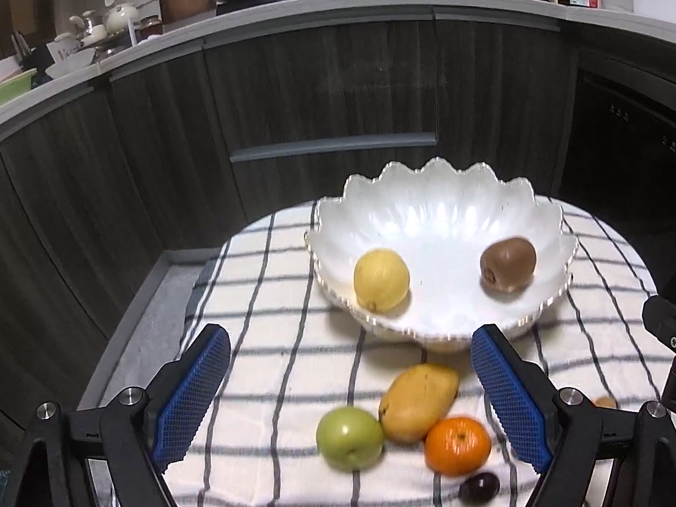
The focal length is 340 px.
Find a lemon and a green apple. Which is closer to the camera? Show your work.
Lemon: pixel (381, 279), depth ≈ 30.5 cm
Green apple: pixel (349, 438), depth ≈ 19.7 cm
Comparison: 19.7 < 30.5
Answer: green apple
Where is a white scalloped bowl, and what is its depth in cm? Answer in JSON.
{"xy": [442, 204], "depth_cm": 44.4}
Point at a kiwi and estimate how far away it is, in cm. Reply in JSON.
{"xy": [508, 263], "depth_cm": 30.2}
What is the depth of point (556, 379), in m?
0.245
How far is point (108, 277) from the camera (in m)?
0.832
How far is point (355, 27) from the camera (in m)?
0.704
